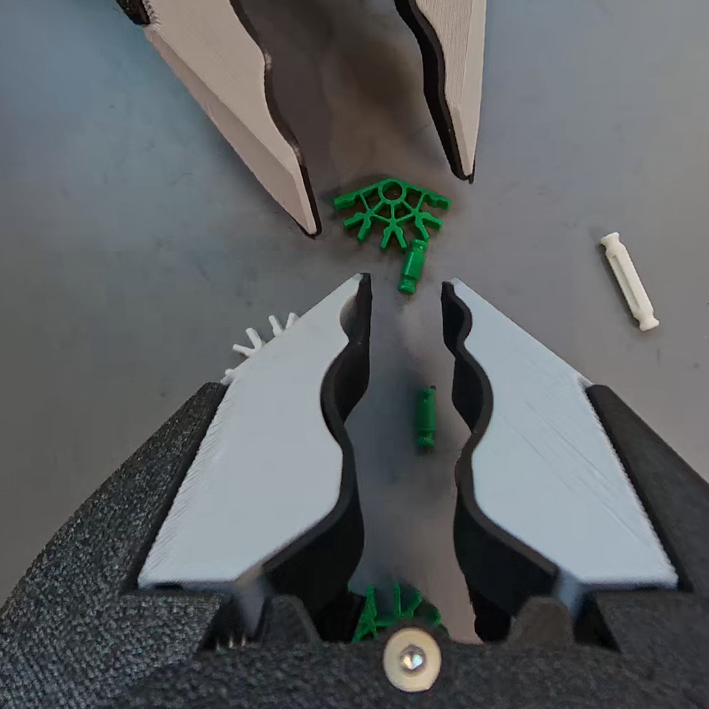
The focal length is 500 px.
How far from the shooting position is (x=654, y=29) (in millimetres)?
164

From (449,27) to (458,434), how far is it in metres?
0.114

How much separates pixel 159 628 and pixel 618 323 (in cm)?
15.0

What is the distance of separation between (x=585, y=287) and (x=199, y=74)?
0.127 m

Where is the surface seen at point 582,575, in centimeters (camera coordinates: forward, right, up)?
(6.2, 2.9, -2.8)

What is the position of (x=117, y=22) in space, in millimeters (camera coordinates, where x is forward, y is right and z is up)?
(181, -80, 115)

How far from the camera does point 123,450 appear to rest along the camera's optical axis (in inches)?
6.56

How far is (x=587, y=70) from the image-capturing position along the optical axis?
16.5 centimetres

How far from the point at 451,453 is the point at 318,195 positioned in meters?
0.095

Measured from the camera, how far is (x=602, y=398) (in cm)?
8.8

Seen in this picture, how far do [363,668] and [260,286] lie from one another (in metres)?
0.131

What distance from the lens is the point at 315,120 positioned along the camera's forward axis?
0.172 m

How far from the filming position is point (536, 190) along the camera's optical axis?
6.42 inches

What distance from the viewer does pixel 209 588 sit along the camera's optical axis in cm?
6.6

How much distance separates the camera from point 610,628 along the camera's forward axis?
0.056 m

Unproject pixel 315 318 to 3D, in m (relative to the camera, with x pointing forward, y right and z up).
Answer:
(0.117, -0.008, 0.009)

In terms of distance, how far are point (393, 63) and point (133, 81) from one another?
8.9 centimetres

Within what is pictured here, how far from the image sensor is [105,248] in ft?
0.569

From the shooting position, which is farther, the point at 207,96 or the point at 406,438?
the point at 406,438
